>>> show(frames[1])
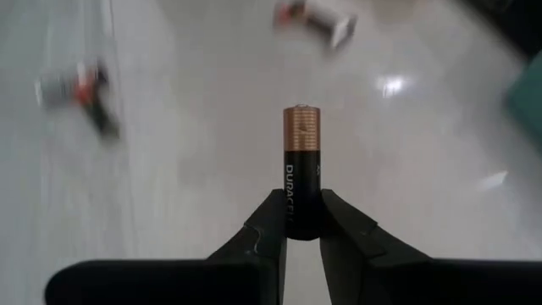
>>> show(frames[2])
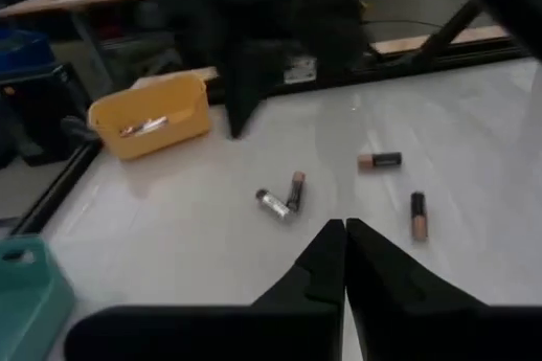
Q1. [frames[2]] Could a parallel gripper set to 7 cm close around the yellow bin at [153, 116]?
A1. No.

